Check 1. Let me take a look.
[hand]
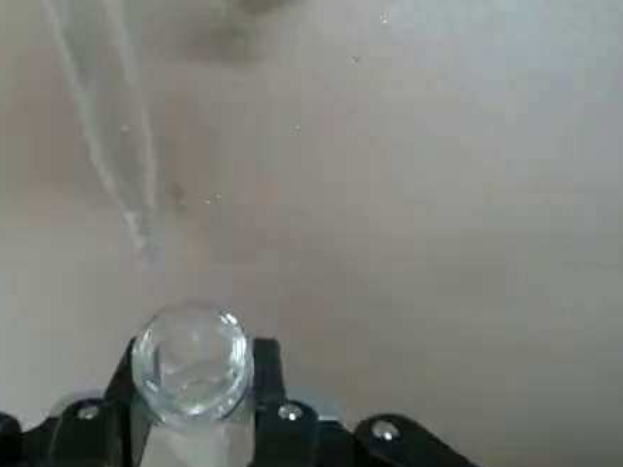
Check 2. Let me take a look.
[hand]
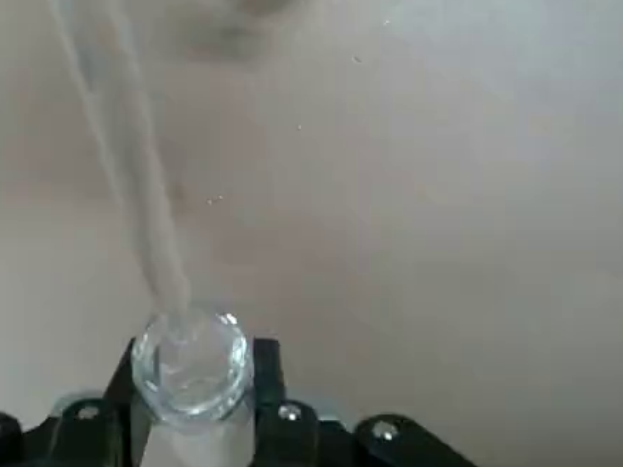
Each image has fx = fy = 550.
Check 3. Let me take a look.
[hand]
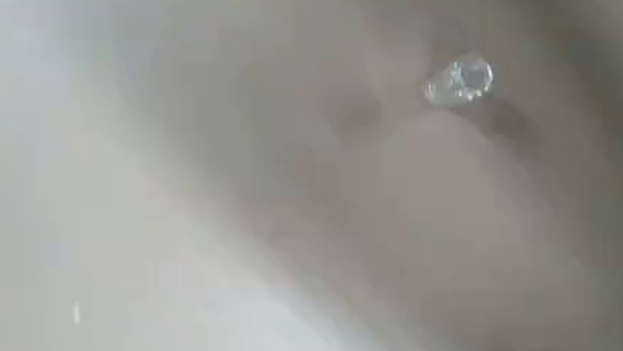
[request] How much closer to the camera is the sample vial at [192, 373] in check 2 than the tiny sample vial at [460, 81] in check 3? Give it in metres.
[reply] 0.280 metres
